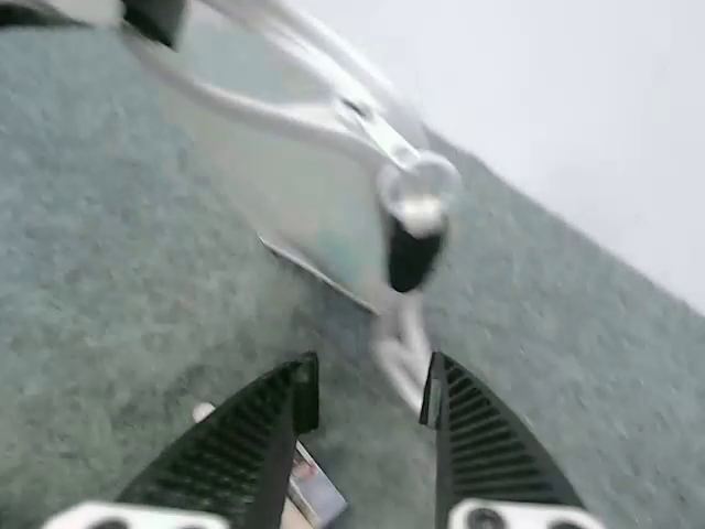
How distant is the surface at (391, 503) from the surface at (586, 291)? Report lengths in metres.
Around 0.231 m, point to point.
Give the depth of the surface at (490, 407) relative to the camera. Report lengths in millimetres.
I'd estimate 103 mm.
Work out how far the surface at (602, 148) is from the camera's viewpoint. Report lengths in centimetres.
40.7 cm or so.
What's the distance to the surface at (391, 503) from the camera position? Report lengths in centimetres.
23.4 cm from the camera.
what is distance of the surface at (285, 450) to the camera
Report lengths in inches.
I'd say 4.2 in.
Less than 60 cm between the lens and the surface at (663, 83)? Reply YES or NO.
YES
